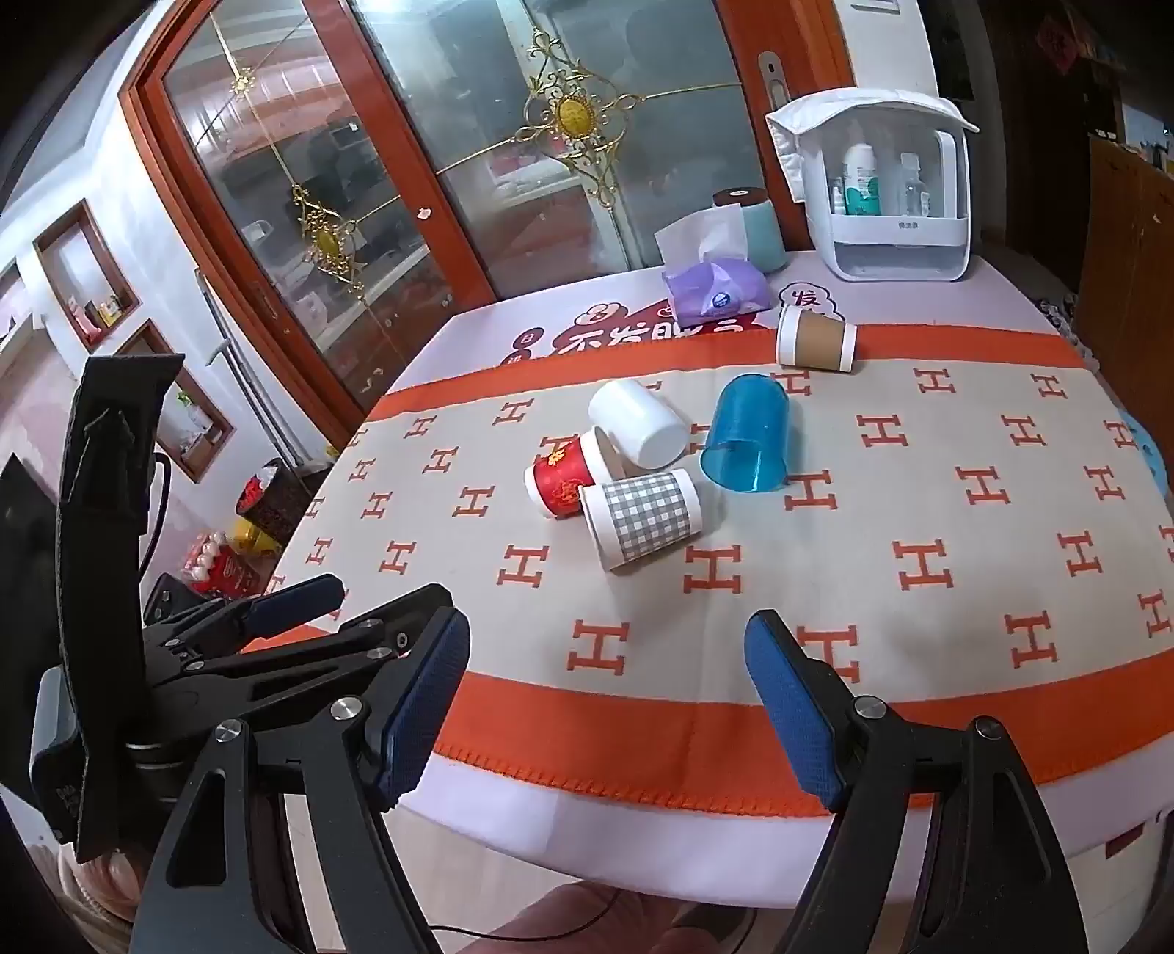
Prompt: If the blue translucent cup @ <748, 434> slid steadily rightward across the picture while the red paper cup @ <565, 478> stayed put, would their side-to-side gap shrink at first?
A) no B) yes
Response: A

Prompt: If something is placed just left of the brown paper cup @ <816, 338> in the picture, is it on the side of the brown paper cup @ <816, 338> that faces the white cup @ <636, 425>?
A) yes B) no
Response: A

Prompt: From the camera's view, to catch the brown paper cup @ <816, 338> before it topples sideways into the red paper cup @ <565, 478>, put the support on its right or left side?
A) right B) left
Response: B

